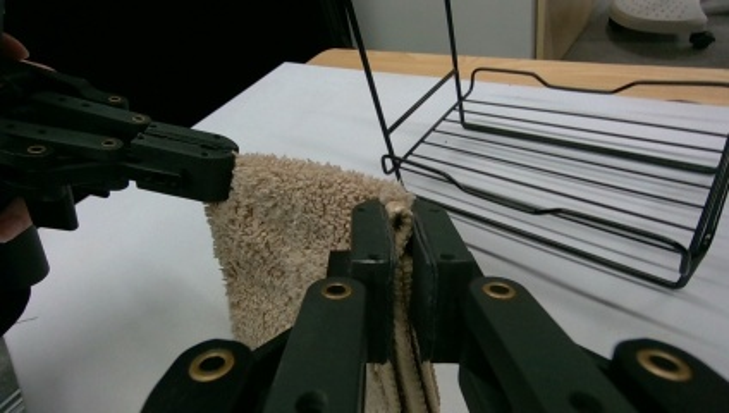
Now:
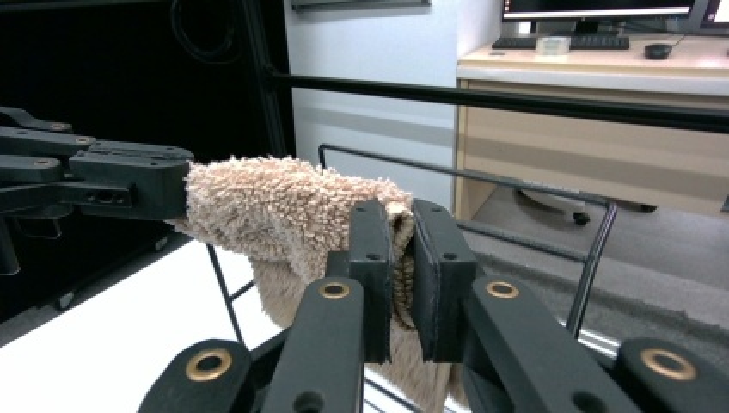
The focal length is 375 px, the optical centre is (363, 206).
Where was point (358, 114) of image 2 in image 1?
out of view
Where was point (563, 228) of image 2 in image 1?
[675, 56]
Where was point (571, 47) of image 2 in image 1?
out of view
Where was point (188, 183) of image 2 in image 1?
moved
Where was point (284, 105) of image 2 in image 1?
out of view
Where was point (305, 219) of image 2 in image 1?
moved
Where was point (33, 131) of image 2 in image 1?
moved
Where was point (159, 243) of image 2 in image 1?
hidden
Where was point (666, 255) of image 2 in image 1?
out of view
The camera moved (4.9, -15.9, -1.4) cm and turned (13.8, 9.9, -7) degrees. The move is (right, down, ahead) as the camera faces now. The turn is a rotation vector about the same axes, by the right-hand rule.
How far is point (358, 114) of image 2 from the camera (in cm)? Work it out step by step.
Match in image 1: out of view, so can't triangulate
Depth by eye: about 169.3 cm
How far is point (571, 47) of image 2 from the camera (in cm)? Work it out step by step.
Match in image 1: out of view, so can't triangulate
Depth by eye: about 126.3 cm
